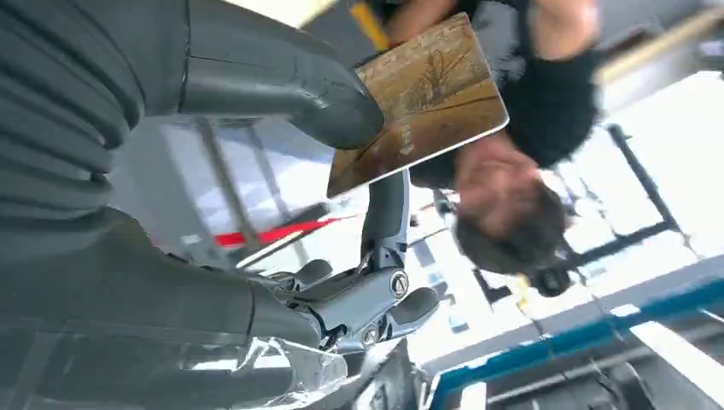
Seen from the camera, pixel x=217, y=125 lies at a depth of 225.1 cm.
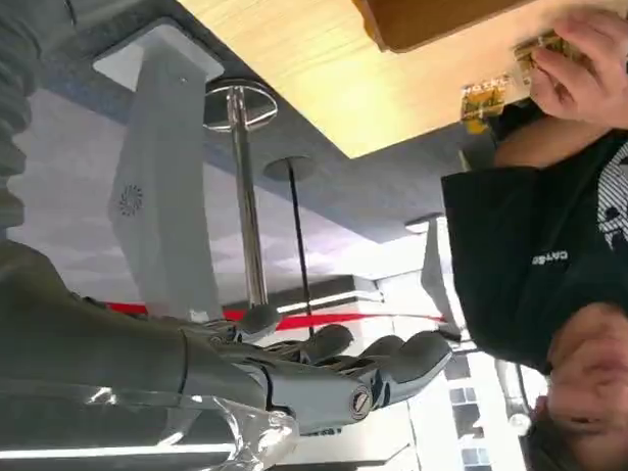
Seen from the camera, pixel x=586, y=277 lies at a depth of 65.5 cm.
